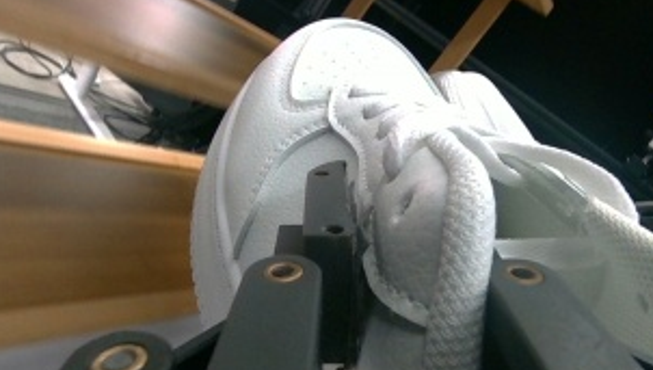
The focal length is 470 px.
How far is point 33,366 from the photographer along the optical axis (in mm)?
270

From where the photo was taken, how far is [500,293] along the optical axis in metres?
0.070

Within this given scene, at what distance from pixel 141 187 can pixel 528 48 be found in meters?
1.174

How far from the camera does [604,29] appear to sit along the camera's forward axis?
1232 millimetres

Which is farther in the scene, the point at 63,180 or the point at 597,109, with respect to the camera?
the point at 597,109

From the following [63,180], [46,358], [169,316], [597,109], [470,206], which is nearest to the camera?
[470,206]

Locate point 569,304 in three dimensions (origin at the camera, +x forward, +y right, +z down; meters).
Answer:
(0.066, 0.036, 0.017)

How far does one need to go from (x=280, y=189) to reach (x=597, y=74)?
135.4cm

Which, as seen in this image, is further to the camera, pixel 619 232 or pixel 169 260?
pixel 169 260

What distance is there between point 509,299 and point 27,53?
8.205ft

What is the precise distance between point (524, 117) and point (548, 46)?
0.211m

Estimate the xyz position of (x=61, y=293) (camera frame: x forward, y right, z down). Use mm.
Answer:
(319, -179, 74)

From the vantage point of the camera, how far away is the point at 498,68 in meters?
1.330

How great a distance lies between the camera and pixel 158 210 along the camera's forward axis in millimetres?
471

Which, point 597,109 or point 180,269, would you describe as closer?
point 180,269

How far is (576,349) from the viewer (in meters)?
0.057

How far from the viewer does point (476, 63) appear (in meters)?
1.359

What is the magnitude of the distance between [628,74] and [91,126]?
1.851m

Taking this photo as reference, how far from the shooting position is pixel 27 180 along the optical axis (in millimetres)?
391

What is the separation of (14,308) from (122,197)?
0.570ft

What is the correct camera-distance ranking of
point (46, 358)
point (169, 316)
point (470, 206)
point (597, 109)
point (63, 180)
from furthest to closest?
point (597, 109) → point (63, 180) → point (169, 316) → point (46, 358) → point (470, 206)

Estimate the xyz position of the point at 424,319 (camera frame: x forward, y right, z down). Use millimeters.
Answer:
(78, 17, 23)

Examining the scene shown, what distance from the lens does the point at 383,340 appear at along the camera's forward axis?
83 millimetres
